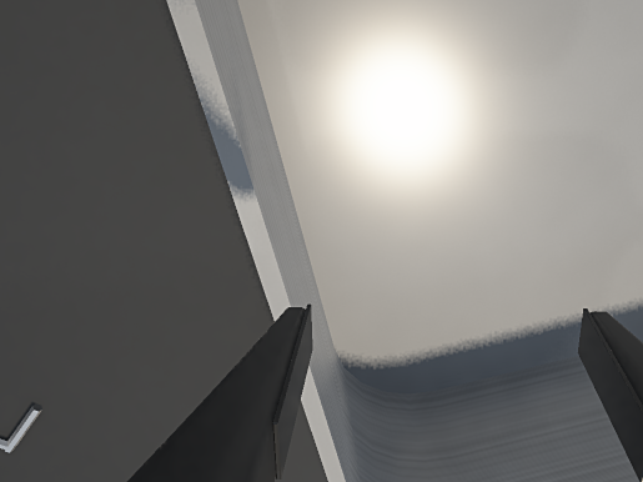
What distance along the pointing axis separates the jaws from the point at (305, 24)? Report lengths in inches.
Depth-wise, along the approach, the point at (305, 24) lies in front of the fingers by 4.2 in.

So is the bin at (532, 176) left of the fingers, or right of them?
The side of the gripper that the bin at (532, 176) is on is the right.

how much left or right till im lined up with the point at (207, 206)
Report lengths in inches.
To be in line with the point at (207, 206), the fingertips should slide 3.2 in left.

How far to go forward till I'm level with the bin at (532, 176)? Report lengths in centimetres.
Ignoring sideways offset, the bin at (532, 176) is ahead of the fingertips along the tool axis by 13.4 cm.

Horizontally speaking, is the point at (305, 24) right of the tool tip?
no

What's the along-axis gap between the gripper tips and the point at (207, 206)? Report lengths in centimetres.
To be level with the point at (207, 206), the gripper must still advance 11.7 cm.

